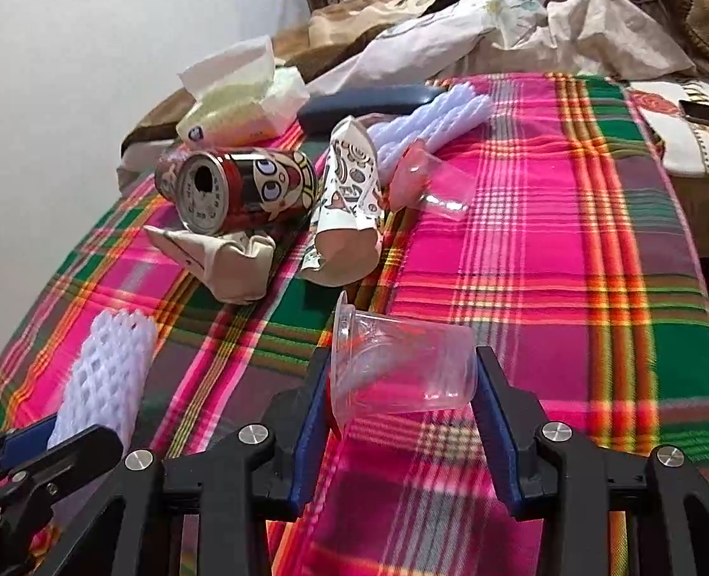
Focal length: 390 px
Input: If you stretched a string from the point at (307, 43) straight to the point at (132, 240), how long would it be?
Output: about 71.4 cm
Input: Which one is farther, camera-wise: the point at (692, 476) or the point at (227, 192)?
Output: the point at (227, 192)
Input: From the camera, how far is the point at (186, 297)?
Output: about 25.8 cm
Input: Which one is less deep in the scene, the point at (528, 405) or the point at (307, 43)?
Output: the point at (528, 405)
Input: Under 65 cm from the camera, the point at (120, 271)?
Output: yep
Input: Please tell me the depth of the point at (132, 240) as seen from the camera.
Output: about 34.9 cm
